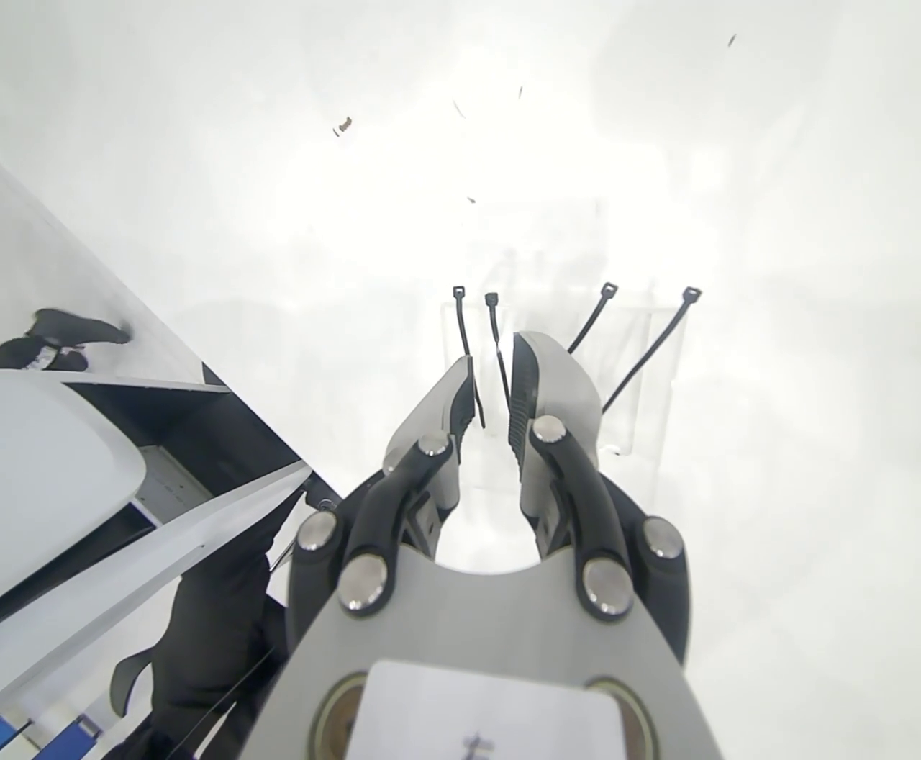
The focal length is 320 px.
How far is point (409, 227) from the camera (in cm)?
16.8
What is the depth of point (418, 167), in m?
0.16
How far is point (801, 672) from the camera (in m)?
0.19
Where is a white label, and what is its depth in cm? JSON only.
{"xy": [417, 711], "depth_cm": 4.2}
